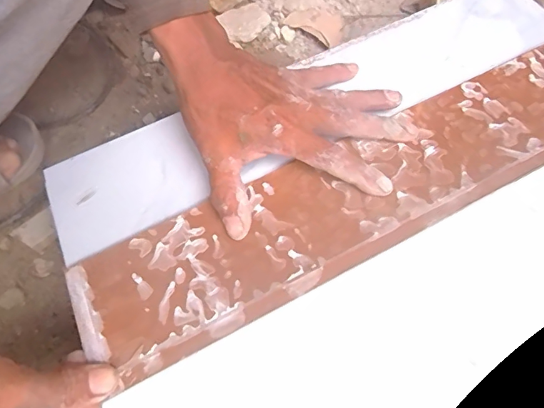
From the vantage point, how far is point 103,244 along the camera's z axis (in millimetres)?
349

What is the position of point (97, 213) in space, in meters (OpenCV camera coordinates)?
(-0.140, 0.007, 0.366)

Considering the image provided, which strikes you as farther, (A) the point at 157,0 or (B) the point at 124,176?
(B) the point at 124,176

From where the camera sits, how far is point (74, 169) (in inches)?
15.17

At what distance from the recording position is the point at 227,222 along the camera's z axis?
32.9 cm

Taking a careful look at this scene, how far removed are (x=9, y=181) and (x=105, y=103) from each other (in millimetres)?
138

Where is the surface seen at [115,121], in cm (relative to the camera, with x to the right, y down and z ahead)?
(-18.1, -9.6, 51.5)

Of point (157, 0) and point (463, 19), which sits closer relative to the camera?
point (157, 0)

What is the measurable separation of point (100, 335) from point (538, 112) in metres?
0.374

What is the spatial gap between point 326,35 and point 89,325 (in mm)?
417

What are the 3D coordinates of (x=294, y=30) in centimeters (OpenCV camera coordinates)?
(2.9, -22.1, 55.8)

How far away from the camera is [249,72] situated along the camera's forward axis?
33.5 cm

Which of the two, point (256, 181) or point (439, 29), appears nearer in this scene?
point (256, 181)

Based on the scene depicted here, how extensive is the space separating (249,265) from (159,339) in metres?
0.076

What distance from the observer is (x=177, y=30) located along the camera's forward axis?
1.029 feet

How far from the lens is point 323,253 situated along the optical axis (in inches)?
12.76

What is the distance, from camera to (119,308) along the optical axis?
0.318 meters

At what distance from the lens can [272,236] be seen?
33.4 cm

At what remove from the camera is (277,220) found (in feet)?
1.111

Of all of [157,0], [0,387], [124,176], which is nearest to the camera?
[0,387]

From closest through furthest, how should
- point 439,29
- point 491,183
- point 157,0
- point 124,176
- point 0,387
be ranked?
point 0,387, point 157,0, point 491,183, point 124,176, point 439,29

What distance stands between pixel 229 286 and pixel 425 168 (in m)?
0.175

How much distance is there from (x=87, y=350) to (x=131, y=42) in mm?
398
